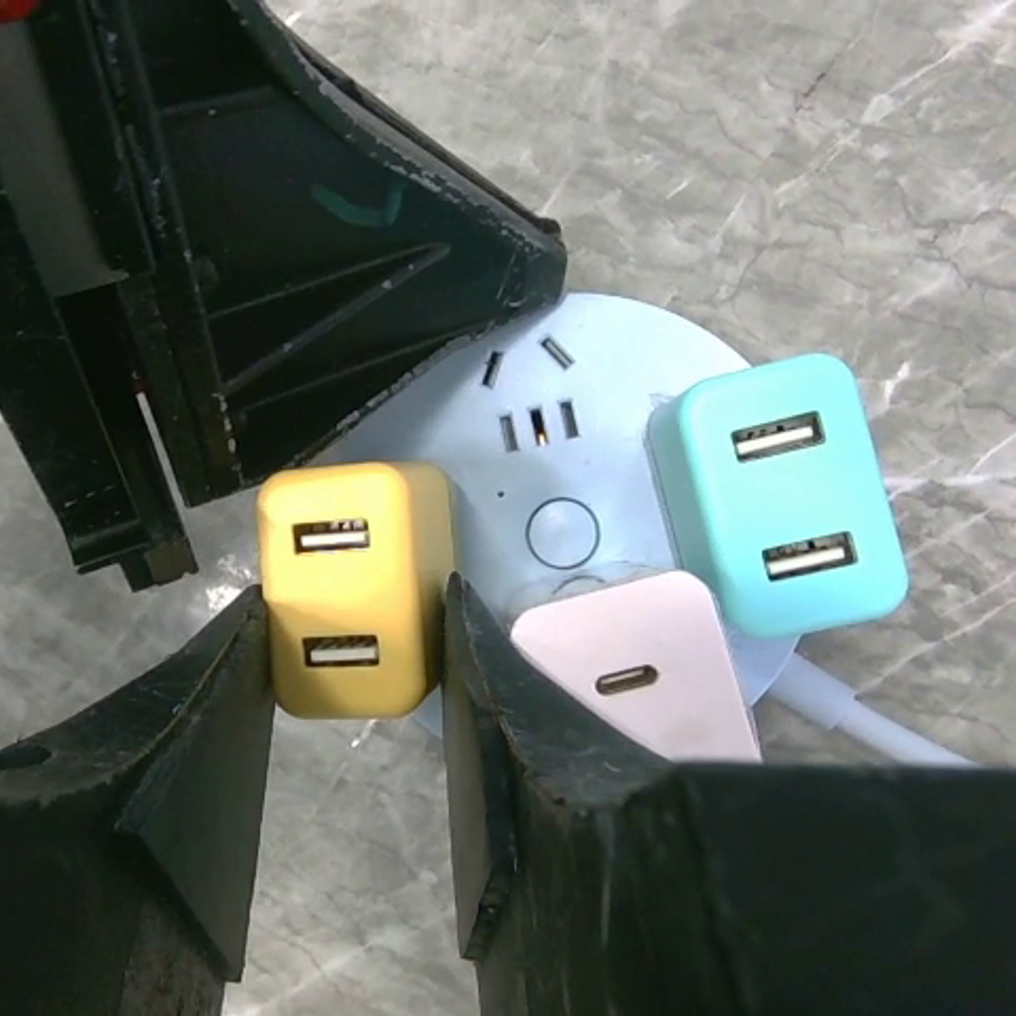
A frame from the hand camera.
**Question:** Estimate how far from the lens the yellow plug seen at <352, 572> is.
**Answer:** The yellow plug seen at <352, 572> sits about 12.6 centimeters away.

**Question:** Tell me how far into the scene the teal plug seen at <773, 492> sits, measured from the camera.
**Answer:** Maybe 13.1 centimeters.

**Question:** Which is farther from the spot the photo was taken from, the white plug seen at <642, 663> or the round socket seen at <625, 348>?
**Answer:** The round socket is more distant.

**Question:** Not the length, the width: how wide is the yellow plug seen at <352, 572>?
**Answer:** My estimate is 2.9 centimeters.

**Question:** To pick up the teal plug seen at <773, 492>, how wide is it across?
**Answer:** Somewhere near 3.5 centimeters.

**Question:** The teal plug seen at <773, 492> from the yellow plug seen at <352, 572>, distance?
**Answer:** My estimate is 6.8 centimeters.

